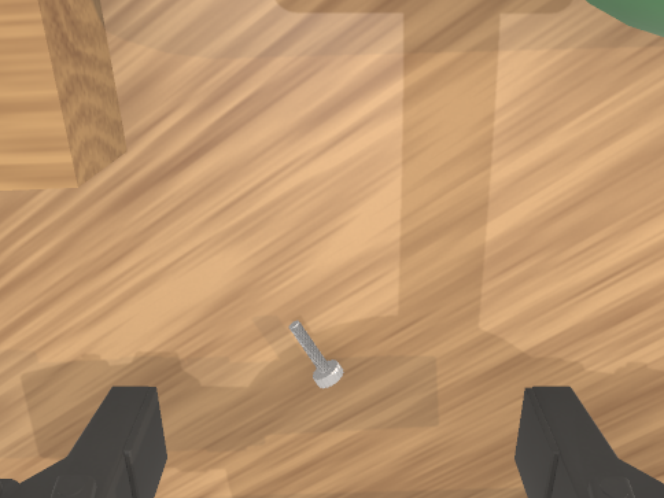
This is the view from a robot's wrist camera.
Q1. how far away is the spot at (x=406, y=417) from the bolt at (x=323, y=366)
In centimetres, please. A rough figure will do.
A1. Roughly 3 cm in a straight line.

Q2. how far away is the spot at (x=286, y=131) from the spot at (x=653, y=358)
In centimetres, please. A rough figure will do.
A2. Roughly 10 cm in a straight line.

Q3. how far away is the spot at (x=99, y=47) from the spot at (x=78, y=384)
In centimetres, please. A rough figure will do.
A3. Roughly 9 cm in a straight line.

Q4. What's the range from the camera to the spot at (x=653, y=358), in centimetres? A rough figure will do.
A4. It's about 16 cm away.

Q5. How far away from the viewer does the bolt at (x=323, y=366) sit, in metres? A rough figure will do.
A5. The depth is 0.15 m.

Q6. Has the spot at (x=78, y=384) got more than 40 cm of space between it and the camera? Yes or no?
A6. No

